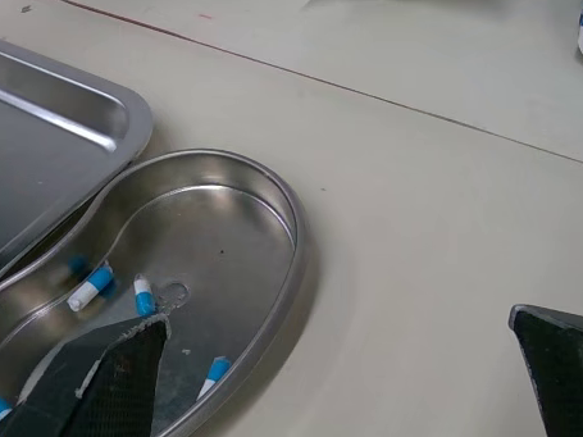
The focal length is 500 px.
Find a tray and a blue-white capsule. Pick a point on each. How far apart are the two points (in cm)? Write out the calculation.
Tray: at (58, 127), depth ≈ 30.8 cm
Blue-white capsule: at (101, 277), depth ≈ 23.3 cm
Gap in the image plane ≈ 11.1 cm
Depth gap = 30.8 - 23.3 = 7.5 cm
Distance = √(gap in the image plane² + depth gap²) = √(11.1² + 7.5²) = 13.4 cm
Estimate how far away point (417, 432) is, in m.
0.181
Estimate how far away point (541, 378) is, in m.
0.091
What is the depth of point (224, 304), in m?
0.224
